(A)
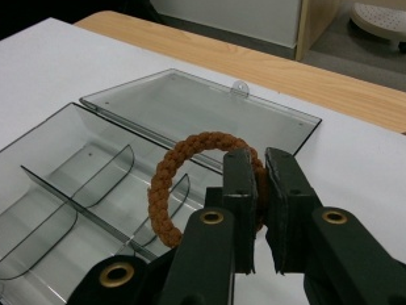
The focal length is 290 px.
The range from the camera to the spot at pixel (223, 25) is 149.7 centimeters.
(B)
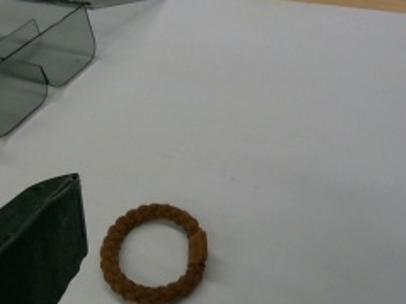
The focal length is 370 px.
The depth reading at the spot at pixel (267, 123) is 24.0 centimeters.
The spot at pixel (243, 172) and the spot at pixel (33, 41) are 16.5 centimeters apart.
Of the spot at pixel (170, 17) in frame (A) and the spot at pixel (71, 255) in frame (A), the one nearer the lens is the spot at pixel (71, 255) in frame (A).
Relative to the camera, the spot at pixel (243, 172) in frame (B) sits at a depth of 21.2 centimeters.
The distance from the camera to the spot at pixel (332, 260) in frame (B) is 16.8 centimeters.
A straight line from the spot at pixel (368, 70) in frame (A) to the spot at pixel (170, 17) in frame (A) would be 111.0 centimeters long.
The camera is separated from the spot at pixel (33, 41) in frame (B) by 25.1 centimeters.
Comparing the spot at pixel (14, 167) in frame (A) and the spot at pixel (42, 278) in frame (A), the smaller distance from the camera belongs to the spot at pixel (42, 278) in frame (A).
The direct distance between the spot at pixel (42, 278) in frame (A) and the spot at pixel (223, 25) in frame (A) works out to 151.7 centimeters.
